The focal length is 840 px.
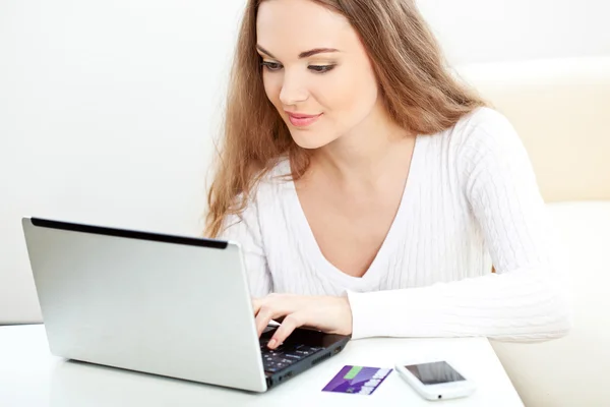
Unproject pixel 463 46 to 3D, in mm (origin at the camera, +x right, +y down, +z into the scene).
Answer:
(485, -482, 2576)

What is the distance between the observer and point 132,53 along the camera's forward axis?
8.63 feet

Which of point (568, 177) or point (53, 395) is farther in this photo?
point (568, 177)

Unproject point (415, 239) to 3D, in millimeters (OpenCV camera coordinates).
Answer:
(210, 69, 1599)

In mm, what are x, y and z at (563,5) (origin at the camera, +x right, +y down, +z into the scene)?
(778, -595, 2527)

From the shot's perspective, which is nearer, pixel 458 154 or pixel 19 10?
pixel 458 154

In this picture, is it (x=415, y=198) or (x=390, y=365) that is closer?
(x=390, y=365)

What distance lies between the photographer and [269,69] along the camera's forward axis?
4.86 feet

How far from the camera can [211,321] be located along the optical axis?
3.32 ft

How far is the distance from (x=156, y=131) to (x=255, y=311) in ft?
5.06

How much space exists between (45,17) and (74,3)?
105mm

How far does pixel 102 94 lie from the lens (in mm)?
2652

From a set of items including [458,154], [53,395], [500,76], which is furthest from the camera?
[500,76]

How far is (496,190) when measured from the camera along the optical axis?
4.81 ft

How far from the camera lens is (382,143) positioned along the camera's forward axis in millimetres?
1636

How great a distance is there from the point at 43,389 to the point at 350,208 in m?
0.72

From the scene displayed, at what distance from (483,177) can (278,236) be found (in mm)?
429

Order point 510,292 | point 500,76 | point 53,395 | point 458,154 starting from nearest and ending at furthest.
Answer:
1. point 53,395
2. point 510,292
3. point 458,154
4. point 500,76

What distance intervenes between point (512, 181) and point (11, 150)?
180 centimetres

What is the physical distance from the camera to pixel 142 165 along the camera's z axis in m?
2.70

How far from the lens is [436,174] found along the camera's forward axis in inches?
63.1

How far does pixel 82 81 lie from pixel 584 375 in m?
1.73

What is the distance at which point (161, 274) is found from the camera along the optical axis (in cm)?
102
